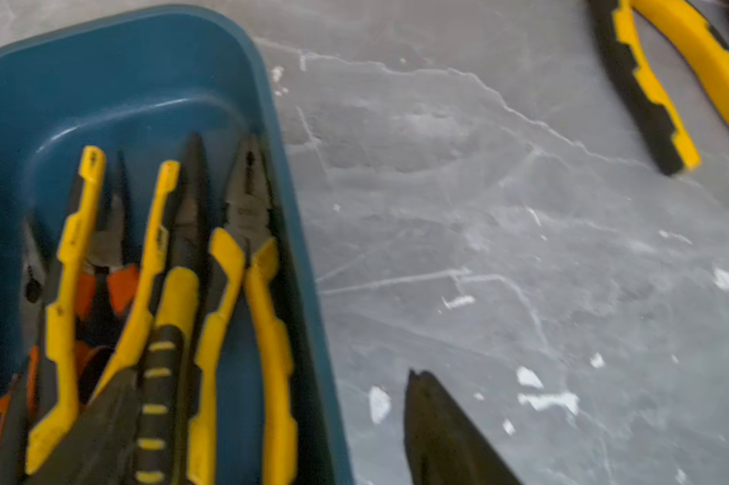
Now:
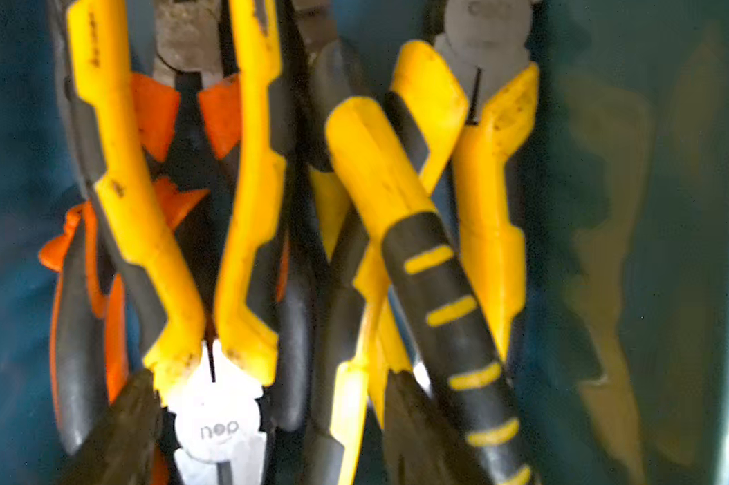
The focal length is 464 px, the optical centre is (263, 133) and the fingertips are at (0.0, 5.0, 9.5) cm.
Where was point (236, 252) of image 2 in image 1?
[124, 353]
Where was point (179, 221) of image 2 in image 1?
[84, 363]
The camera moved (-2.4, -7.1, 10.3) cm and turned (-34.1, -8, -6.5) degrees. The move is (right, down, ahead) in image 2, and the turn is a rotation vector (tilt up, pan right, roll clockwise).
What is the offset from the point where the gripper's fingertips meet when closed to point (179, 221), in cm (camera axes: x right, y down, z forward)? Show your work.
In image 1: (84, 363)
Lens distortion: small, but non-square pixels can throw off triangulation
Depth ≈ 12.4 cm
Right of the camera ≈ -2.3 cm
Down from the camera ≈ 2.2 cm
Offset = (right, down, depth) - fingertips = (-2.3, 2.2, 12.4) - (0.0, 5.0, 9.5) = (-2.3, -2.8, 2.9) cm
Would closing now pinch that exact spot? no
